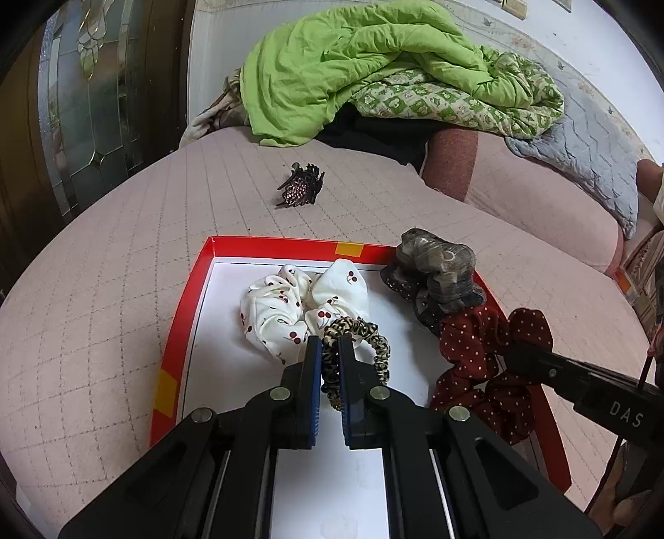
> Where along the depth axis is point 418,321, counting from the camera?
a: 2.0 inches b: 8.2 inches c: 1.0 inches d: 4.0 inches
b
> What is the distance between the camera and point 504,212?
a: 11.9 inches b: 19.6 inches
b
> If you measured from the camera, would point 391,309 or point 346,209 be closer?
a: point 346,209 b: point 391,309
b
